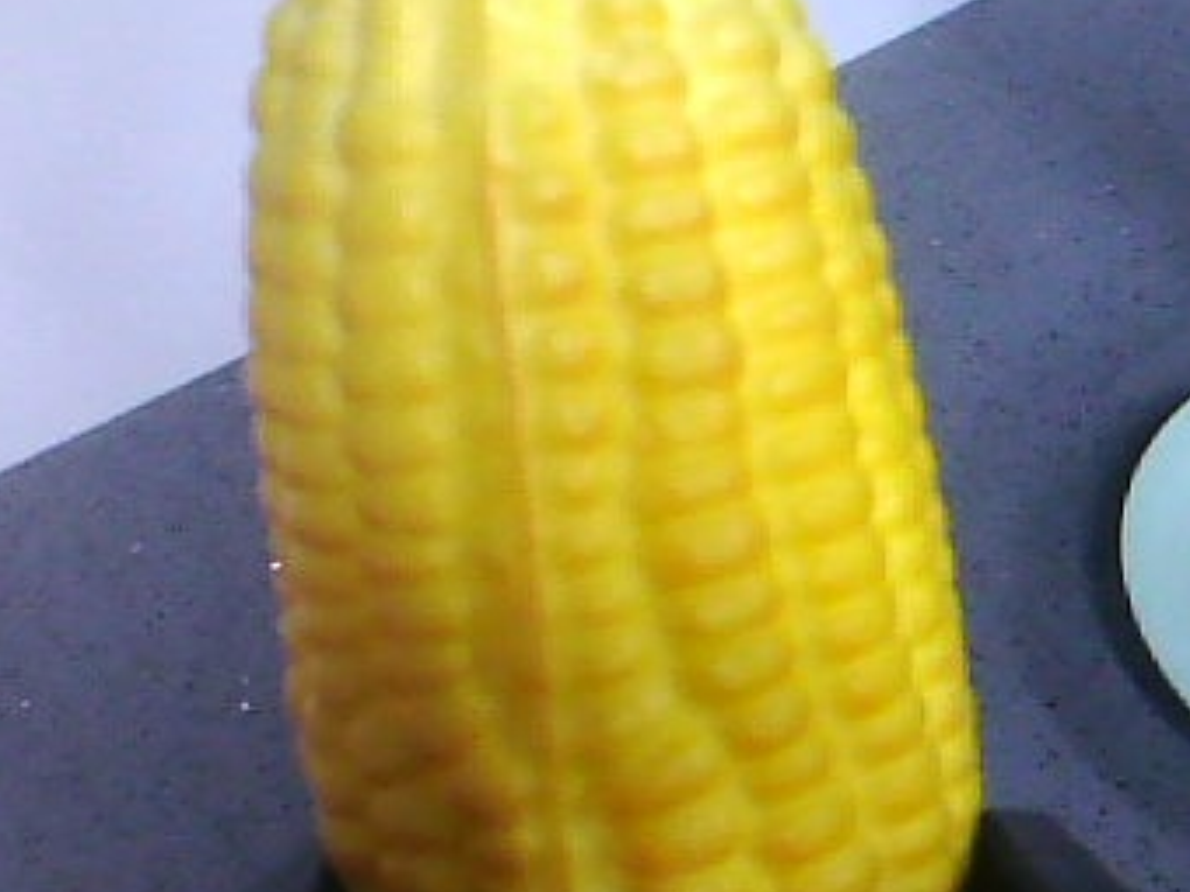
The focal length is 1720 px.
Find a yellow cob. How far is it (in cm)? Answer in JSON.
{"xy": [621, 613], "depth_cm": 9.4}
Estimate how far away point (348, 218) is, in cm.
9.4
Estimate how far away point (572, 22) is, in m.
0.093
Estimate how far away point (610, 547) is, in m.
0.094
